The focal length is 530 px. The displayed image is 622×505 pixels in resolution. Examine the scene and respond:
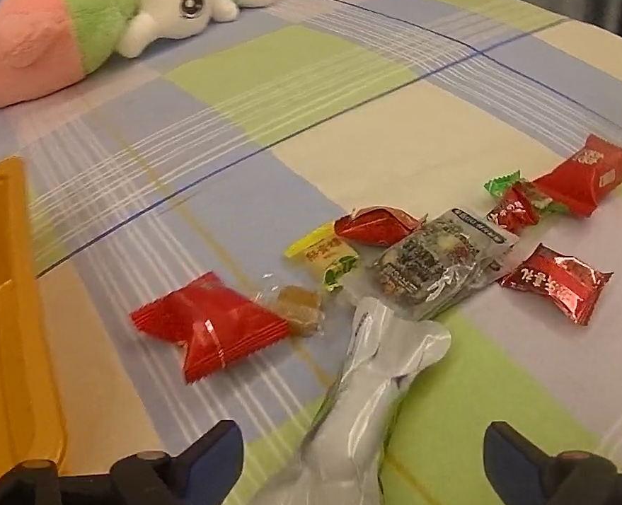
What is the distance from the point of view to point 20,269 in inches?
8.31

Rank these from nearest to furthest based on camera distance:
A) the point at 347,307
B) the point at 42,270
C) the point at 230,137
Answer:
the point at 347,307 → the point at 42,270 → the point at 230,137

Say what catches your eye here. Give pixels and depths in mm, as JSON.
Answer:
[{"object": "snack wrappers", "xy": [435, 258], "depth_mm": 245}]

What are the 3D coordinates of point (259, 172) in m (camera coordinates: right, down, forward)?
(-0.034, -0.053, 0.342)

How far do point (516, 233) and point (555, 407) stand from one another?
0.11m

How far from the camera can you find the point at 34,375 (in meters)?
0.17

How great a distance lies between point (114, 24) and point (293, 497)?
45.5cm

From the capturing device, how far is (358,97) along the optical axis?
1.296 ft

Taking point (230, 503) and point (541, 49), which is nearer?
point (230, 503)

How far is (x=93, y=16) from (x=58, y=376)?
348 mm

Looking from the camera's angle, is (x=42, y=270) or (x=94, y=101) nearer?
(x=42, y=270)

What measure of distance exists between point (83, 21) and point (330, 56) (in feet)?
0.77

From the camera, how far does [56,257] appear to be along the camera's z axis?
0.31 m

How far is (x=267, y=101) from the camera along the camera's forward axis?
0.40 metres

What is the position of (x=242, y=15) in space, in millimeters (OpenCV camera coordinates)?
(-82, -267, 552)

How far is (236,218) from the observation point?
0.31 meters

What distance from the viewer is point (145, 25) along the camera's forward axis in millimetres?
480

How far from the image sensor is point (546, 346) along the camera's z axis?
0.23 metres
